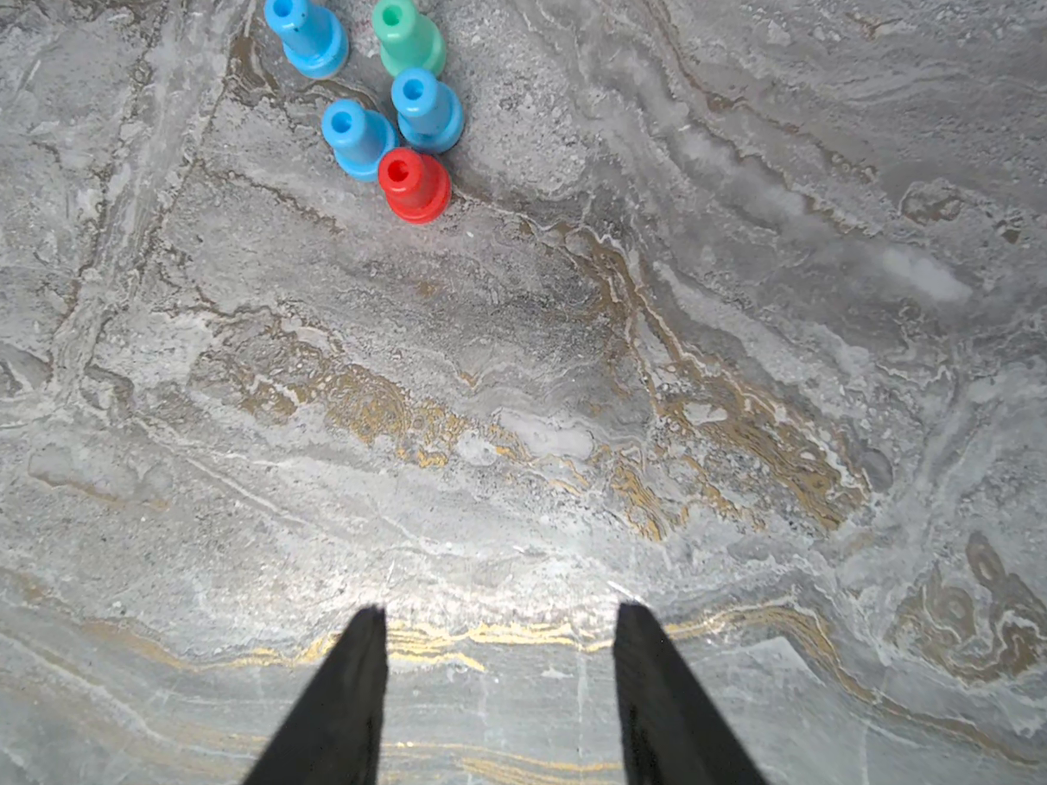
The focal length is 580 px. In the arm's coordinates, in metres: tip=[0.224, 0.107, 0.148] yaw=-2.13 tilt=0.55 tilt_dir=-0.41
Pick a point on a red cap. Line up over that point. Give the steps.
Red cap: pixel (413, 177)
Spot straight below the gripper: (542, 477)
Error right in the picture ~ -0.046 m
Error up in the picture ~ 0.105 m
Picture right, in the arm's axes = (cos(yaw), sin(yaw)) = (cos(-2.13), sin(-2.13)) = (-0.531, -0.848)
Picture up, in the arm's axes = (-sin(yaw), cos(yaw)) = (0.848, -0.531)
Move = error right * picture right + error up * picture up = -0.046 * (-0.531, -0.848) + 0.105 * (0.848, -0.531) = (0.113, -0.017) m
Goal = tip + move = (0.224, 0.107) + (0.113, -0.017) = (0.337, 0.090) m
Length of the move = sqrt(0.113**2 + (-0.017)**2) = 0.114 m
Lined up before the move (within 0.02 m)? 0.114 >= 0.02, so no
